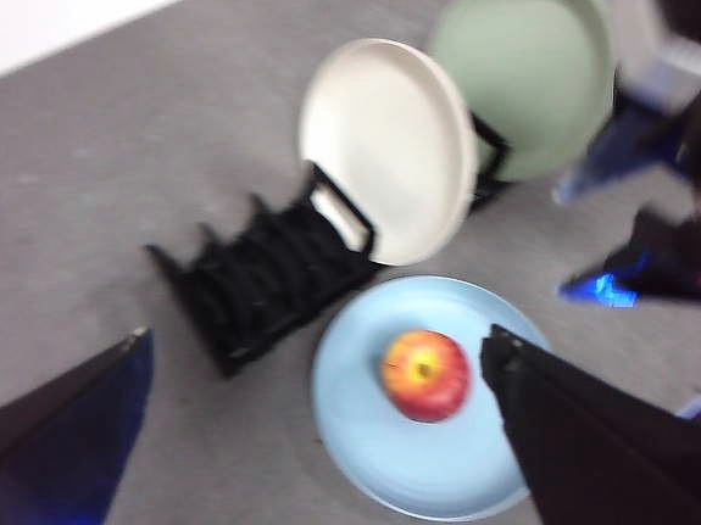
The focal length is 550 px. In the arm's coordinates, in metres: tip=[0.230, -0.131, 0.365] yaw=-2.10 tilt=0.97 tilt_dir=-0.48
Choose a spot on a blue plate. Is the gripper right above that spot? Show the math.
Blue plate: at (450, 469)
Spot straight below the gripper: below the image
Gap right in the image ≈ 0.077 m
Gap up in the image ≈ 0.045 m
Image right, in the arm's axes = (cos(yaw), sin(yaw)) = (cos(-2.10), sin(-2.10)) = (-0.505, -0.863)
Image up, in the arm's axes = (-sin(yaw), cos(yaw)) = (0.863, -0.505)
Move = gap right × image right + gap up × image up = 0.077 × (-0.505, -0.863) + 0.045 × (0.863, -0.505) = (0.000, -0.089) m
Goal = tip + move = (0.230, -0.131) + (0.000, -0.089) = (0.230, -0.220) m
Distance to move = √(0.000² + (-0.089)²) = 0.089 m
Lined up (within 0.02 m)? 0.089 ≥ 0.02, so no
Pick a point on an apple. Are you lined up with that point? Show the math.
Apple: at (426, 373)
Spot straight below the gripper: below the image
Gap right in the image ≈ 0.060 m
Gap up in the image ≈ 0.105 m
Image right, in the arm's axes = (cos(yaw), sin(yaw)) = (cos(-2.10), sin(-2.10)) = (-0.505, -0.863)
Image up, in the arm's axes = (-sin(yaw), cos(yaw)) = (0.863, -0.505)
Move = gap right × image right + gap up × image up = 0.060 × (-0.505, -0.863) + 0.105 × (0.863, -0.505) = (0.060, -0.105) m
Goal = tip + move = (0.230, -0.131) + (0.060, -0.105) = (0.290, -0.236) m
Distance to move = √(0.060² + (-0.105)²) = 0.121 m
Lined up (within 0.02 m)? 0.121 ≥ 0.02, so no
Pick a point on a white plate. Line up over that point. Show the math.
White plate: at (385, 123)
Spot straight below the gripper: below the image
Gap right in the image ≈ 0.042 m
Gap up in the image ≈ 0.316 m
Image right, in the arm's axes = (cos(yaw), sin(yaw)) = (cos(-2.10), sin(-2.10)) = (-0.505, -0.863)
Image up, in the arm's axes = (-sin(yaw), cos(yaw)) = (0.863, -0.505)
Move = gap right × image right + gap up × image up = 0.042 × (-0.505, -0.863) + 0.316 × (0.863, -0.505) = (0.251, -0.196) m
Goal = tip + move = (0.230, -0.131) + (0.251, -0.196) = (0.481, -0.327) m
Distance to move = √(0.251² + (-0.196)²) = 0.318 m
Lined up before the move (within 0.02 m)? 0.318 ≥ 0.02, so no
